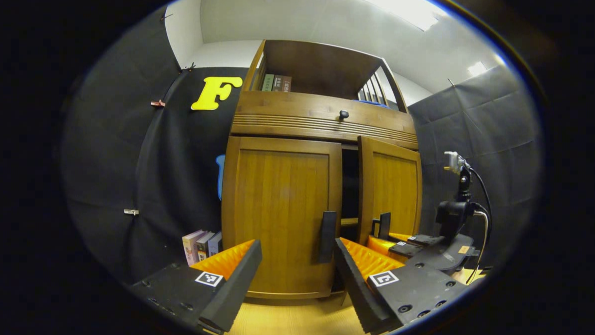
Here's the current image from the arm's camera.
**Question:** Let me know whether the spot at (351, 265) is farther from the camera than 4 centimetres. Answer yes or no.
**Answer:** yes

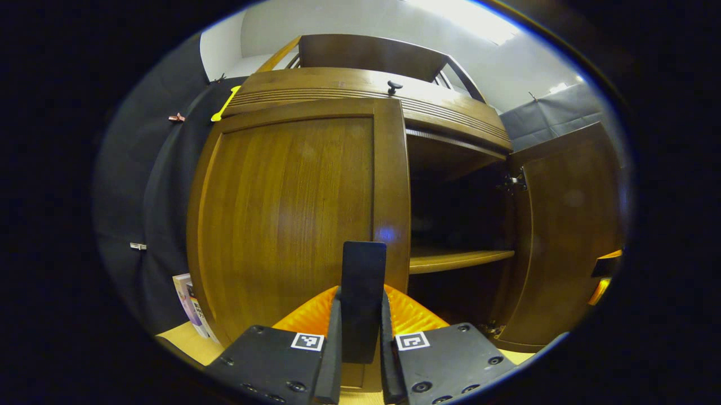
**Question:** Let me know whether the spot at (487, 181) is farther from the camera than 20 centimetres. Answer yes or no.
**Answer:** yes

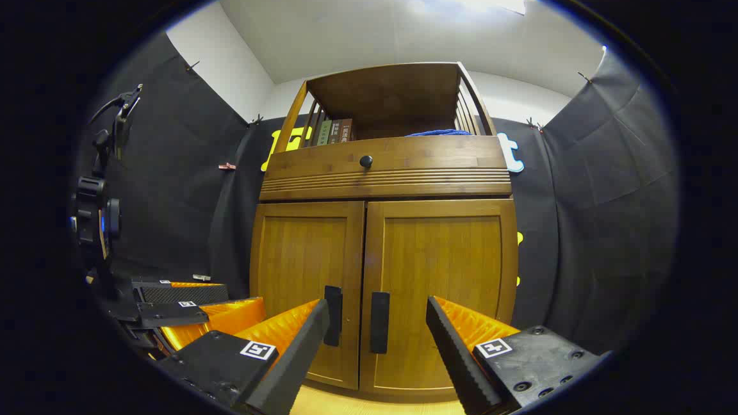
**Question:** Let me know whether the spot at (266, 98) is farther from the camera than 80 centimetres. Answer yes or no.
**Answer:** yes

